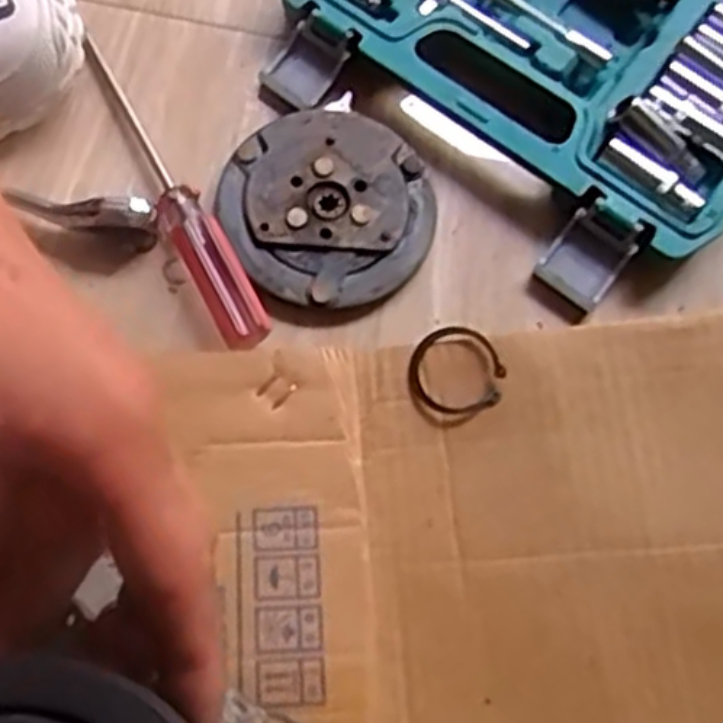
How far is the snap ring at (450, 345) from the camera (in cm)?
41.7
